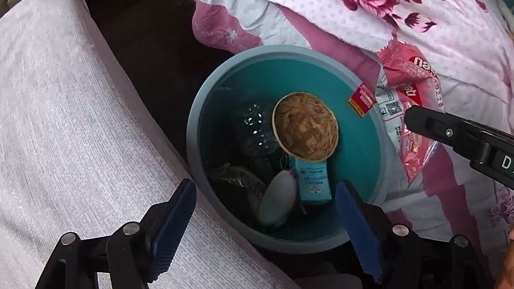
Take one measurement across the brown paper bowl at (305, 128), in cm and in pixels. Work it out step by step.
Actual size ≈ 9.8 cm
Opposite edges: (305, 92), (305, 160)
Size in the image = 160 - 92 = 68 px
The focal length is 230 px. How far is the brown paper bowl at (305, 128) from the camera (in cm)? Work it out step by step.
Distance = focal length * actual size / size in the image = 230 * 9.8 / 68 = 33.1 cm
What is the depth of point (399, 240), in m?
0.064
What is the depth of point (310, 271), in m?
0.296
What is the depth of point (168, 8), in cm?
87.2
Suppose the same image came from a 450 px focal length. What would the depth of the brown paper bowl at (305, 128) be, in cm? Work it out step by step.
Distance = focal length * actual size / size in the image = 450 * 9.8 / 68 = 64.9 cm
